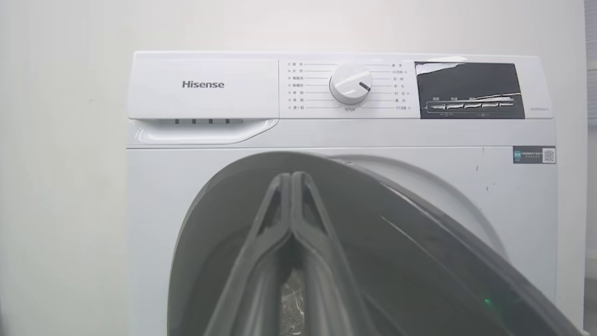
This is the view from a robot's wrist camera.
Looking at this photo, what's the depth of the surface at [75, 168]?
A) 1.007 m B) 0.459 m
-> A) 1.007 m
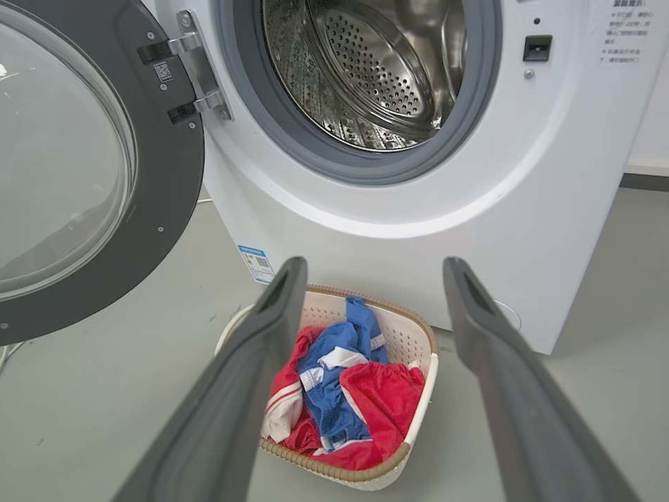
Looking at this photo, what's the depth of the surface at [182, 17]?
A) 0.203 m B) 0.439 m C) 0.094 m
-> B) 0.439 m
